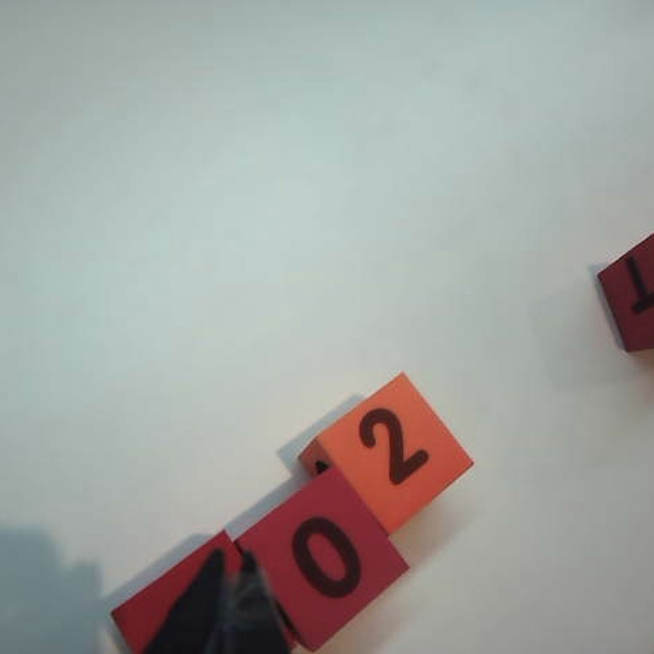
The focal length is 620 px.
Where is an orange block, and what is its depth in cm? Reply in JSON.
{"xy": [390, 446], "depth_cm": 26.4}
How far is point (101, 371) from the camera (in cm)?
31.0
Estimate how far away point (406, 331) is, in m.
0.340
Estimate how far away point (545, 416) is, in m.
0.333
